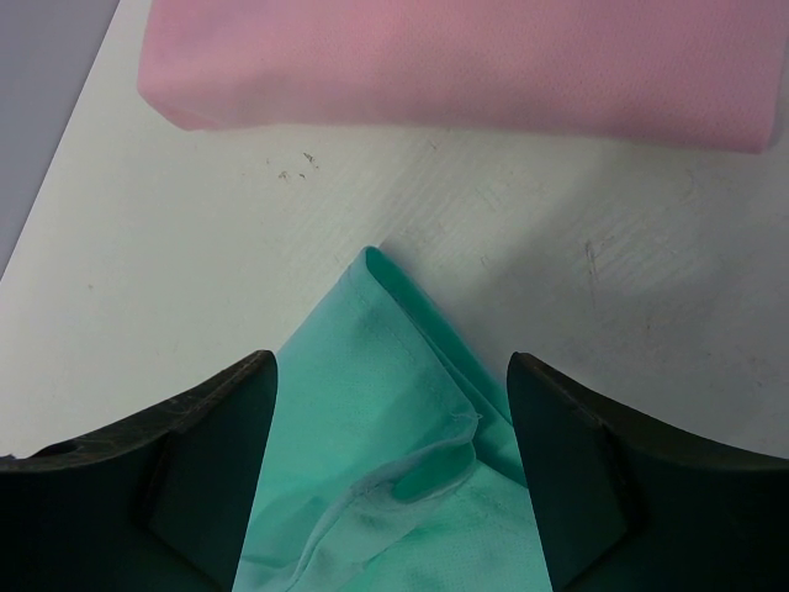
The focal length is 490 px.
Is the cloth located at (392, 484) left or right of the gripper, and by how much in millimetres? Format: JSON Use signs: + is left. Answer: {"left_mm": -3}
